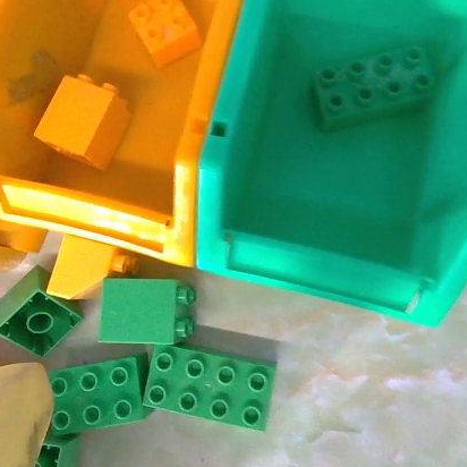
To slip past the orange-yellow bin at (51, 22) without contact, should the gripper travel along the left or right part of the frame?
Options: right | left
Answer:
right
To centre the orange-yellow bin at (51, 22) by trimming the frame, which side should I trim, right or left?
Options: left | right
Answer:
right
